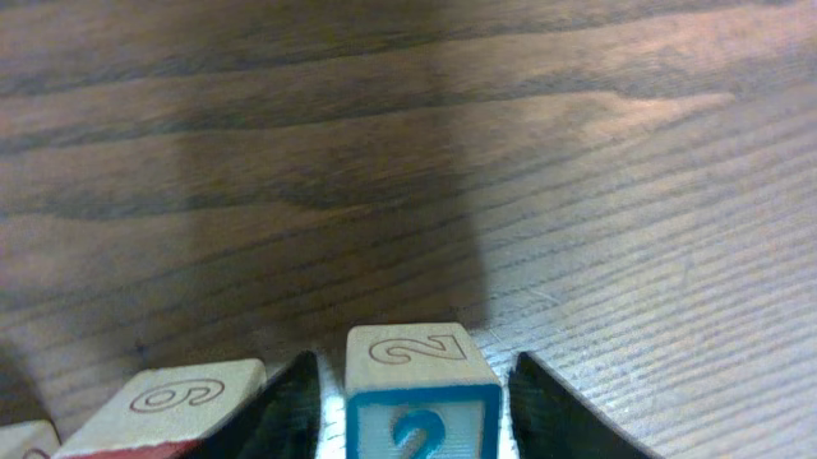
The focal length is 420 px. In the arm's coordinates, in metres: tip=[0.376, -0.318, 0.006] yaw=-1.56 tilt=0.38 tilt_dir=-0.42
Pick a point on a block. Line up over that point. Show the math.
Block: pixel (424, 389)
Going straight down, the gripper lands at: (407, 376)
Offset right in the picture ~ 0.000 m
Offset up in the picture ~ 0.007 m (measured in the arm's xy plane; from this camera angle, the point appears below the landing spot)
Picture right, in the arm's axes = (cos(yaw), sin(yaw)) = (cos(-1.56), sin(-1.56)) = (0.011, -1.000)
Picture up, in the arm's axes = (-sin(yaw), cos(yaw)) = (1.000, 0.011)
Move = offset right * picture right + offset up * picture up = 0.000 * (0.011, -1.000) + 0.007 * (1.000, 0.011) = (0.007, 0.000) m
New position = tip + move = (0.376, -0.318) + (0.007, 0.000) = (0.383, -0.318) m
Distance to move = sqrt(0.007**2 + 0.000**2) = 0.007 m
Lined up already (within 0.02 m)? 0.007 < 0.02, so yes
